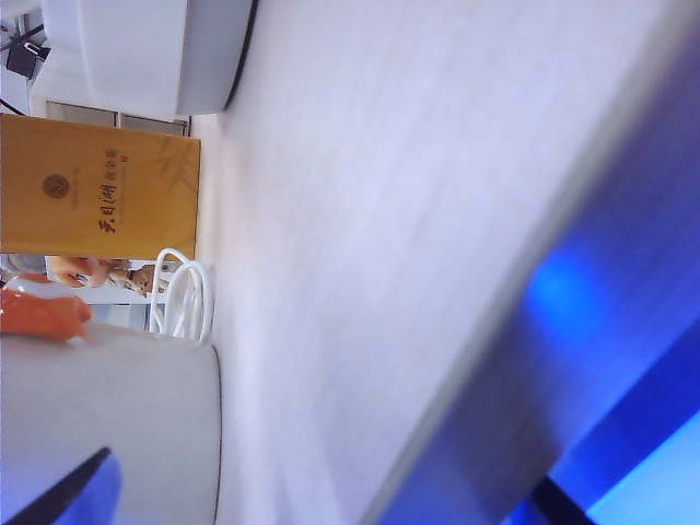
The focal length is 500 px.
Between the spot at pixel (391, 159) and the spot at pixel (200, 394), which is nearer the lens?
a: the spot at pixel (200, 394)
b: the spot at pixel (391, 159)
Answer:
b: the spot at pixel (391, 159)
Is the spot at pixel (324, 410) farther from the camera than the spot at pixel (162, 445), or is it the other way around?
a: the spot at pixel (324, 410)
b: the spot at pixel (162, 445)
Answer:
b: the spot at pixel (162, 445)
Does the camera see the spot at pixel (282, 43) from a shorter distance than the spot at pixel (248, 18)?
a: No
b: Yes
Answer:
b: Yes
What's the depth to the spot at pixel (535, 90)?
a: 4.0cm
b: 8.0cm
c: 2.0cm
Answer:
a: 4.0cm
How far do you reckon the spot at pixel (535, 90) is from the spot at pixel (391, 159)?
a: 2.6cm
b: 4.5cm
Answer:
a: 2.6cm
